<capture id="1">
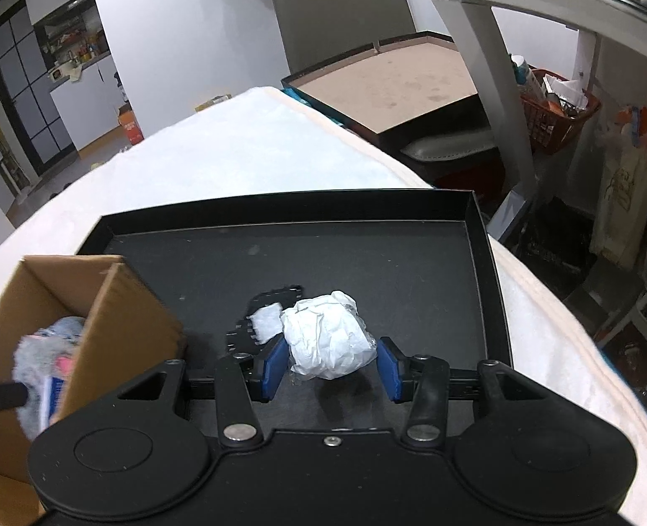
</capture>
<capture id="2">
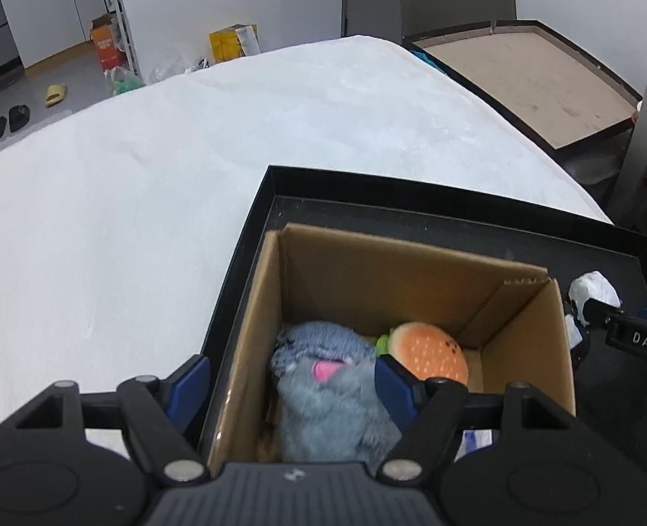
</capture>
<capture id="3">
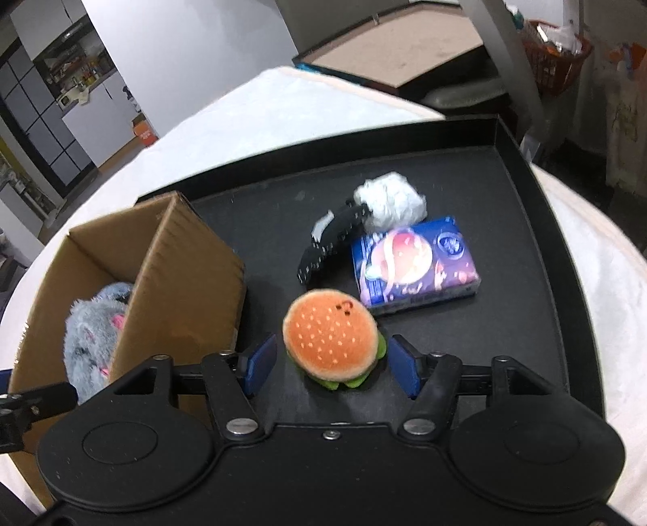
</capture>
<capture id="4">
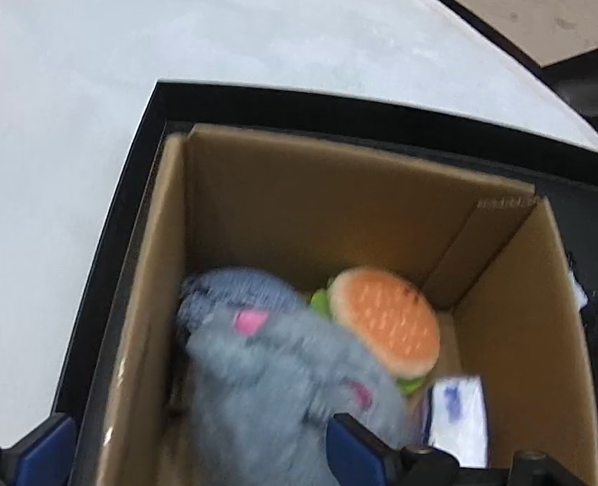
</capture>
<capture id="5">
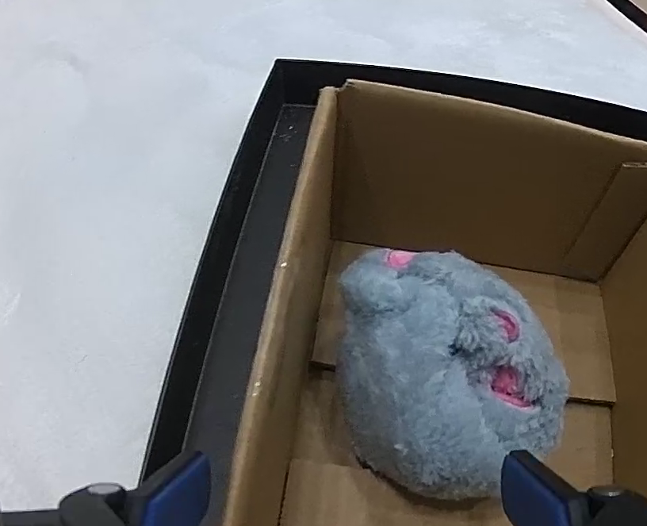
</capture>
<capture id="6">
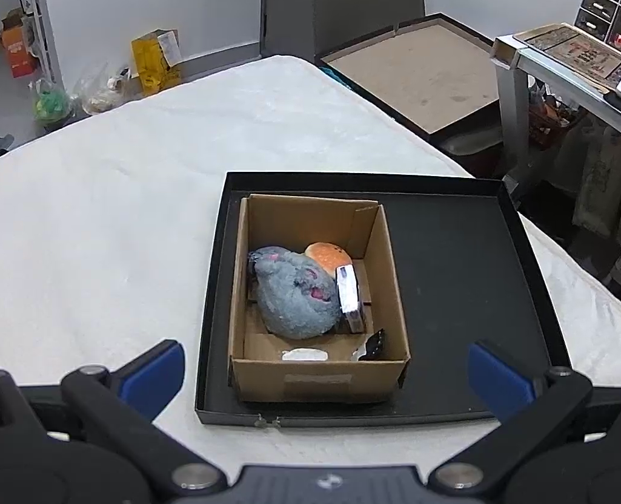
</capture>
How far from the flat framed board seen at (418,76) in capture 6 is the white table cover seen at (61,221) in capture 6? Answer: 72.0 cm
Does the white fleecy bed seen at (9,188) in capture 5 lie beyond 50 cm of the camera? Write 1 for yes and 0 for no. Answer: 0
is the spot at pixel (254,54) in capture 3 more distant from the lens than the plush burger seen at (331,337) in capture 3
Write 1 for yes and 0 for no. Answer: 1
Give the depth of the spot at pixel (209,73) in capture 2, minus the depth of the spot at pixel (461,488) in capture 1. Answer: 44.6 cm
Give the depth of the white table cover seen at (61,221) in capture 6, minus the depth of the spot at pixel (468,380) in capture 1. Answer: 47.5 cm
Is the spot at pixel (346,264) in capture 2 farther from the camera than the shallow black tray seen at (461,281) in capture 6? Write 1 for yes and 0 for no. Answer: 0
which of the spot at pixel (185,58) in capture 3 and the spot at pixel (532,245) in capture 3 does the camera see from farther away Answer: the spot at pixel (185,58) in capture 3
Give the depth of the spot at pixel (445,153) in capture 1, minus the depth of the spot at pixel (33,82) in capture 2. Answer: -116.9 cm
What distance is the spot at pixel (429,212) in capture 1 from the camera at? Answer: 24.3 cm
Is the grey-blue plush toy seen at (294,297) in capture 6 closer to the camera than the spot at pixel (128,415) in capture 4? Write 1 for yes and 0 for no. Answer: 0
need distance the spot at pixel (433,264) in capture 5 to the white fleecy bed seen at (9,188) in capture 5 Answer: 27.4 cm
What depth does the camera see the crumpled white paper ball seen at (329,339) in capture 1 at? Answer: 13.5 cm
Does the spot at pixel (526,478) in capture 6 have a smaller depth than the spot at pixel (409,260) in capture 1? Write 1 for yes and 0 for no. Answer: 1
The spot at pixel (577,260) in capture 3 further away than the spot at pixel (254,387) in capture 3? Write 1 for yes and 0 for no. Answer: 1
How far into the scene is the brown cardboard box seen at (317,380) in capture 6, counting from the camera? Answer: 36.6 cm
